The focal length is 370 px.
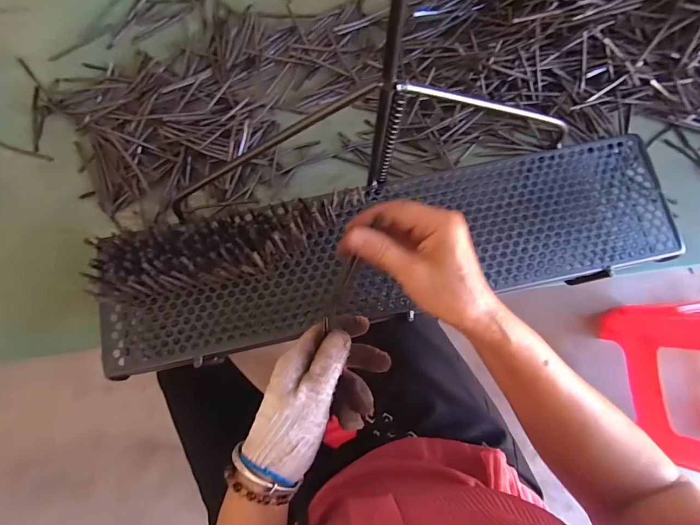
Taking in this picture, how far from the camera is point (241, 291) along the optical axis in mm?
380

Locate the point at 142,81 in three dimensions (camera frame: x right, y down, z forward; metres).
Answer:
(-0.282, -0.246, 0.510)

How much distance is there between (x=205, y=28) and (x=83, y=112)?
205 mm

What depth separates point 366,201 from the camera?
0.404 meters

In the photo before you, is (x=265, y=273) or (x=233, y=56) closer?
(x=265, y=273)

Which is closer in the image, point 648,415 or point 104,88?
point 104,88

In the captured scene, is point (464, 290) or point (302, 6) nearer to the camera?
point (464, 290)

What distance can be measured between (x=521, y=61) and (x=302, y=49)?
297 mm

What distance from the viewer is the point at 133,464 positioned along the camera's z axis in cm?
101.6

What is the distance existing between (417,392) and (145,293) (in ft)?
1.095

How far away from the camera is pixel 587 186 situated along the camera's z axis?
1.352ft

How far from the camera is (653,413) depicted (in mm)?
907

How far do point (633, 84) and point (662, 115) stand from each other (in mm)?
58

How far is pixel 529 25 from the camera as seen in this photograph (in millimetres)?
482

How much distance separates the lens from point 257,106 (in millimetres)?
508

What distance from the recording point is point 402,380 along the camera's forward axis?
0.477m

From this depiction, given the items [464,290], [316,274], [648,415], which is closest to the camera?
[464,290]

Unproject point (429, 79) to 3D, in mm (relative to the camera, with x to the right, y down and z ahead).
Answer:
(104, -240, 490)

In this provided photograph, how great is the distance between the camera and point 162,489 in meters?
1.021

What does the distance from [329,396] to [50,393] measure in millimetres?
1016

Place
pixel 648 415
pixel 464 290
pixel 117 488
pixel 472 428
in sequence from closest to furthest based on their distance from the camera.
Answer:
pixel 464 290
pixel 472 428
pixel 648 415
pixel 117 488

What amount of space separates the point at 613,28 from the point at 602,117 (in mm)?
110

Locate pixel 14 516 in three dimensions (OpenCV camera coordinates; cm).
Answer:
(-89.1, 67.5, 100.2)
